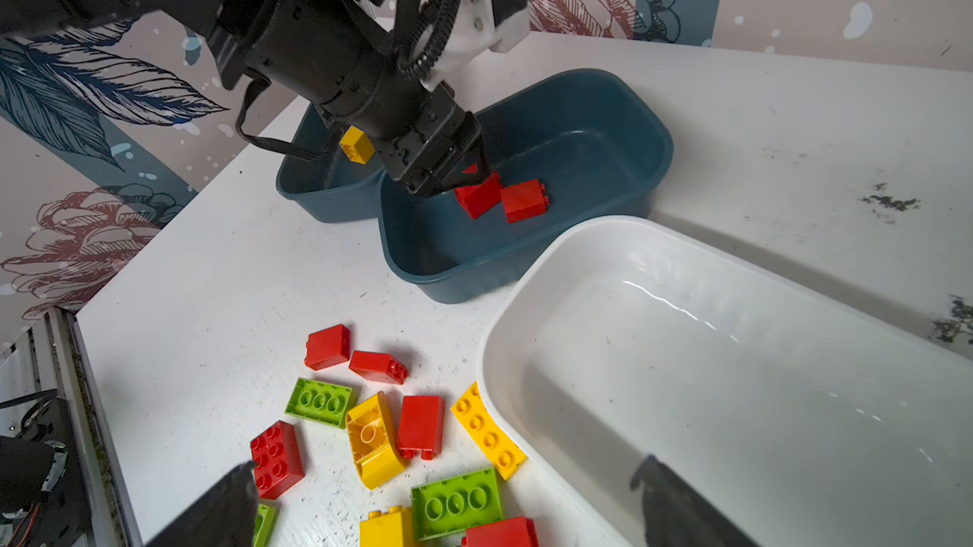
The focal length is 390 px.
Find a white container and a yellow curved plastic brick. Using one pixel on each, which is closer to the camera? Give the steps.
White container: at (829, 426), depth ≈ 22.6 cm
Yellow curved plastic brick: at (369, 423), depth ≈ 32.0 cm
Depths: 22.6 < 32.0
Closer: white container
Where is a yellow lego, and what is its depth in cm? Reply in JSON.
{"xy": [507, 457], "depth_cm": 27.1}
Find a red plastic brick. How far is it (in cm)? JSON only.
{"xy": [277, 460], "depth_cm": 32.6}
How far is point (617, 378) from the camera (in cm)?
27.9
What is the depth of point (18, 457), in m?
0.390
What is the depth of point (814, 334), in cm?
22.1
